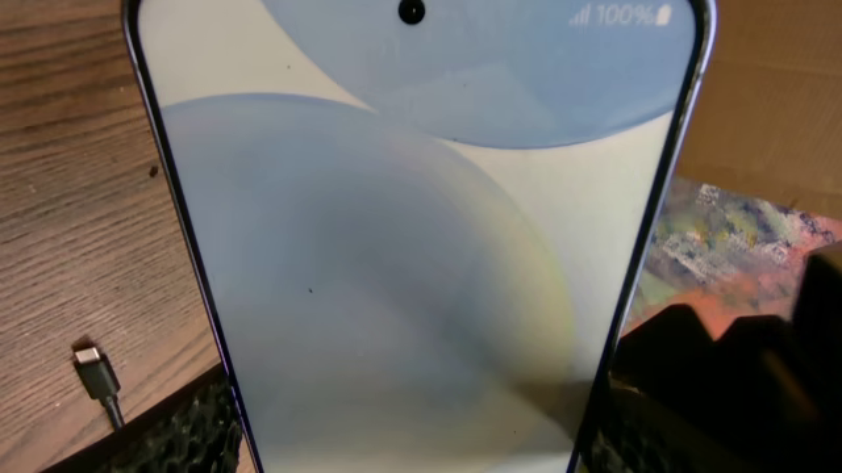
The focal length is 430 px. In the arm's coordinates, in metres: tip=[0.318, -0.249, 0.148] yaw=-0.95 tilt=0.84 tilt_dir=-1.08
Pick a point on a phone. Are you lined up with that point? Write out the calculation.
Phone: pixel (419, 146)
Where the gripper would land if lowered straight down: (417, 388)
Error right in the picture ≈ -0.003 m
Error up in the picture ≈ 0.058 m
Picture right, in the arm's axes = (cos(yaw), sin(yaw)) = (cos(-0.95), sin(-0.95)) = (0.582, -0.813)
Picture up, in the arm's axes = (-sin(yaw), cos(yaw)) = (0.813, 0.582)
Move = error right · picture right + error up · picture up = -0.003 · (0.582, -0.813) + 0.058 · (0.813, 0.582) = (0.045, 0.036) m
Target = tip + move = (0.318, -0.249) + (0.045, 0.036) = (0.363, -0.213) m
Length of the move = √(0.045² + 0.036²) = 0.058 m
Lined up (within 0.02 m)? 0.058 ≥ 0.02, so no
